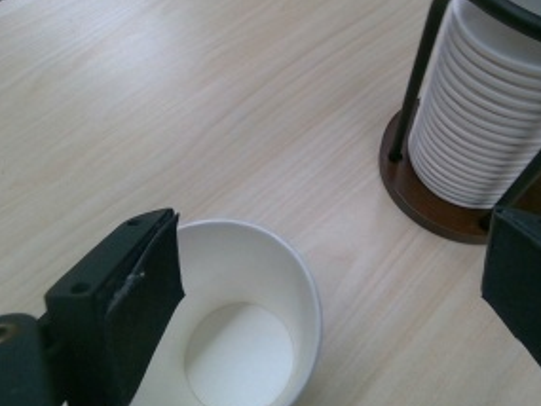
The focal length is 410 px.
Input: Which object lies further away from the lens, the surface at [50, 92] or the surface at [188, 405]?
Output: the surface at [50, 92]
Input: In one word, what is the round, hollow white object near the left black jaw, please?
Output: Cup
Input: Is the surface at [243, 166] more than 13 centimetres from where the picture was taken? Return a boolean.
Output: true
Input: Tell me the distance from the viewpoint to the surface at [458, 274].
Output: 21.9 centimetres
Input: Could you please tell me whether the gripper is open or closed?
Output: The gripper is open.
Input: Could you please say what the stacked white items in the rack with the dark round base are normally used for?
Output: They are normally used for holding drinks.
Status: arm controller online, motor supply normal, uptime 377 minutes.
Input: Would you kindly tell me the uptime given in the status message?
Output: 377 minutes
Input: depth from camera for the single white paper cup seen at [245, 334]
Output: 21.0 centimetres
